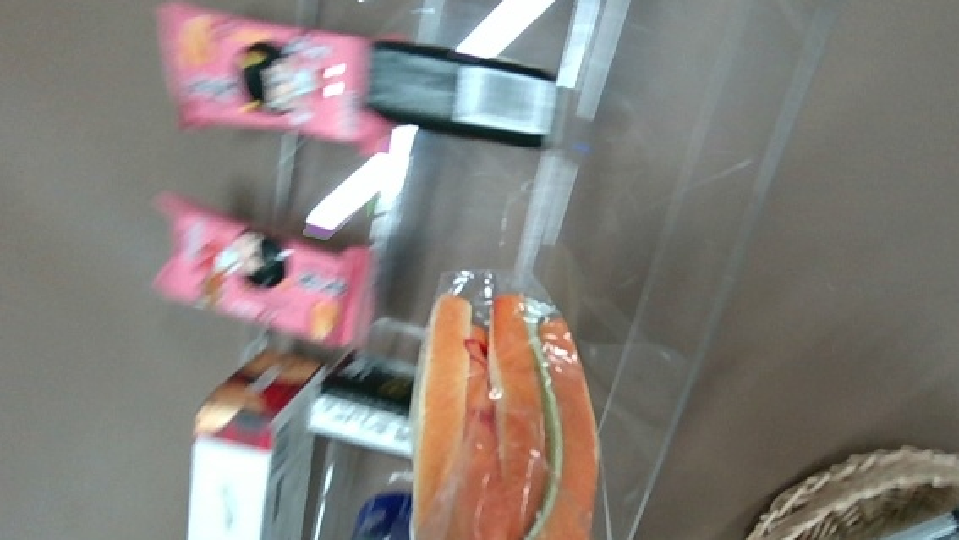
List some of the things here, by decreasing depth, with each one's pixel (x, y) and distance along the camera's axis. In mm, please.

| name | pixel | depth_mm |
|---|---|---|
| pink snack packet | [217, 263] | 348 |
| pink snack packet | [220, 68] | 315 |

